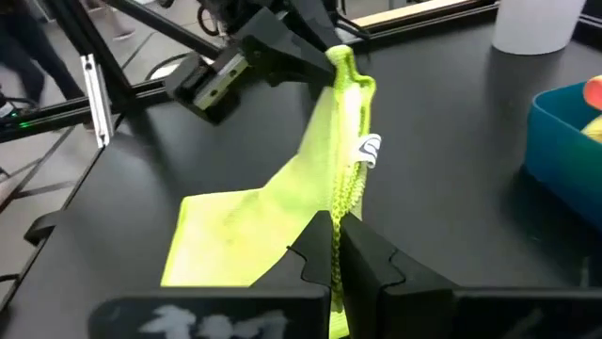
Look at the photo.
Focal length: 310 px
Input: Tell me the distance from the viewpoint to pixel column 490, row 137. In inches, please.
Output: 12.1 in
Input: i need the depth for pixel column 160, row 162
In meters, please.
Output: 0.384 m
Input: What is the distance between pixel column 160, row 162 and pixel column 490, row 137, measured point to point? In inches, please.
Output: 14.9 in
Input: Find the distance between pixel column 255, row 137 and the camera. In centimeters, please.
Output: 38.5 cm
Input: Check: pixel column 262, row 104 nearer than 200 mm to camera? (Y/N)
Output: N
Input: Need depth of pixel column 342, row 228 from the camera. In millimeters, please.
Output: 89 mm
